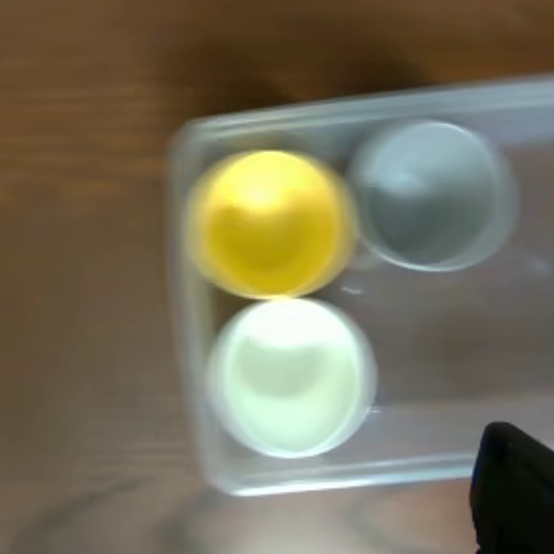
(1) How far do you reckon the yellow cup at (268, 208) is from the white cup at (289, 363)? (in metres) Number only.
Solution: 0.080
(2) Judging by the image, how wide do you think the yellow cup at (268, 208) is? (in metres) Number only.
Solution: 0.085
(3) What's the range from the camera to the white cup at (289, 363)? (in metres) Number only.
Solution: 0.329
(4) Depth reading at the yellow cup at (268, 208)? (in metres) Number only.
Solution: 0.338
